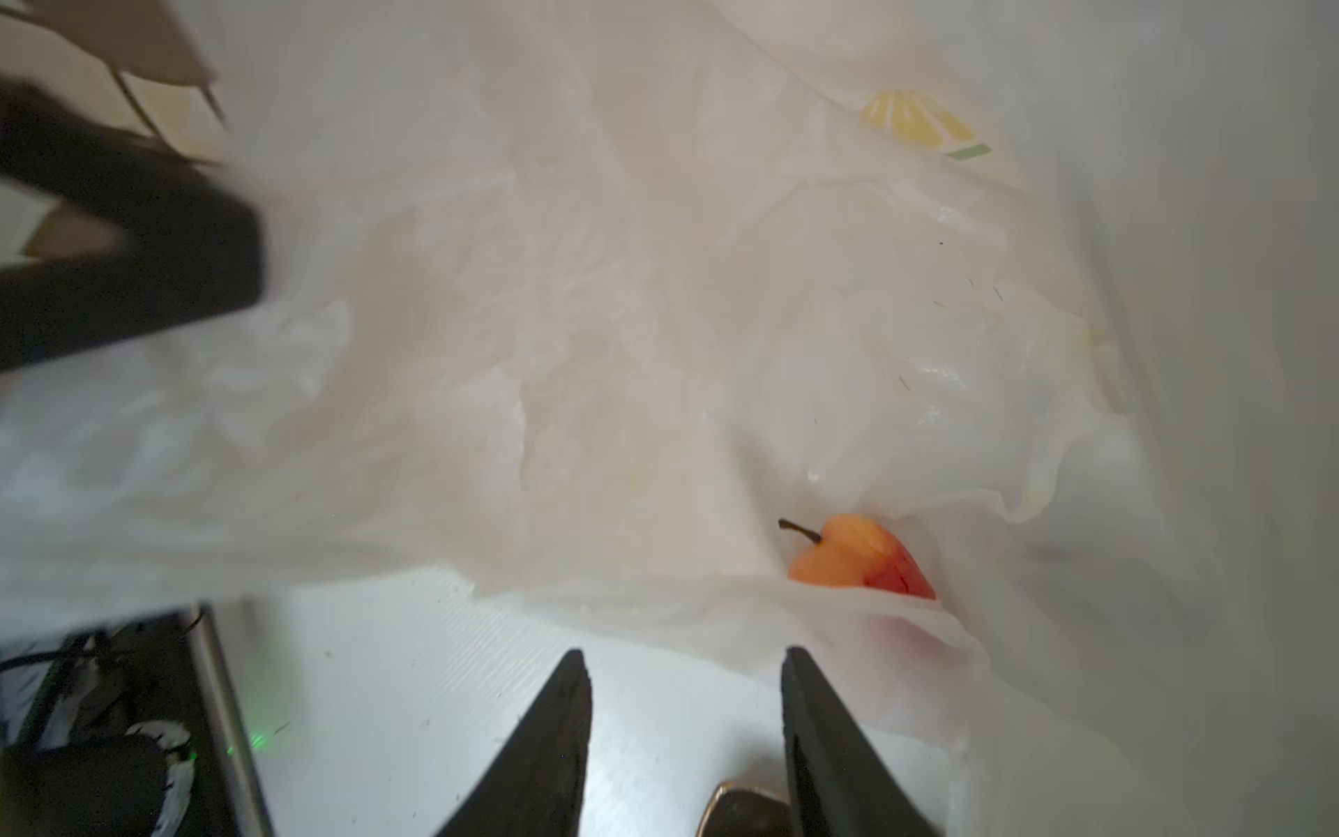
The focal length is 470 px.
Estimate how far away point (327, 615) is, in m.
0.29
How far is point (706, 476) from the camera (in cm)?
27.0
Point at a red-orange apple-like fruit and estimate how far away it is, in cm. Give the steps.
Location: (862, 559)
Endpoints: (854, 585), (862, 516)
Size in the image = √((862 − 854)² + (585 − 516)²) = 69 px
Actual size ≈ 3.0 cm
Distance from the camera = focal length × actual size ÷ size in the image = 470 × 3.0 ÷ 69 = 20.4 cm
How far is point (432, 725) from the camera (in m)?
0.25
